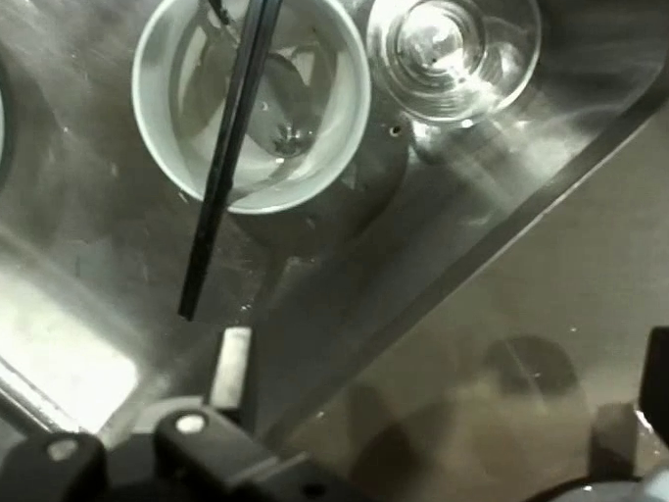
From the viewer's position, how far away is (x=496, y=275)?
0.781 feet

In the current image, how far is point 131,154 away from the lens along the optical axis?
1.382 feet

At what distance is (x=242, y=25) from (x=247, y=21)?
31 mm

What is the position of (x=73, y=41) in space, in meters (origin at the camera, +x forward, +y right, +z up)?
(0.407, -0.147, 0.117)

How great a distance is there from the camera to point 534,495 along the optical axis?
0.848 feet

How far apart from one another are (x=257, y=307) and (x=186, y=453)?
0.33 meters

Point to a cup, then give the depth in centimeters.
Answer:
(315, 178), 34.1 centimeters

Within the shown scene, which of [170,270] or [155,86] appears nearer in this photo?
[155,86]

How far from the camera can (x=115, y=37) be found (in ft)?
1.33

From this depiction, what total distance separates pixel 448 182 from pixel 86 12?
221 mm

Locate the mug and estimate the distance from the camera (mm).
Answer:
[599,494], 254 mm

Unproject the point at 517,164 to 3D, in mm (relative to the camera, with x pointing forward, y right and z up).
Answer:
(376, 94, 44)

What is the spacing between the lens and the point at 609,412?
24.9cm

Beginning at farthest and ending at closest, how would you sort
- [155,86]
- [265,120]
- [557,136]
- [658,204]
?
[265,120] → [557,136] → [155,86] → [658,204]

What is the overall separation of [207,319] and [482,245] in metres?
0.23

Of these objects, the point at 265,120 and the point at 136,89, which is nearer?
the point at 136,89

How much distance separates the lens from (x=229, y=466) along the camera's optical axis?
0.10m

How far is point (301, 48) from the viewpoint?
1.219ft

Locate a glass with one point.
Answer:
(457, 41)

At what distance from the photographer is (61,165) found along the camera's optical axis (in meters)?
0.42
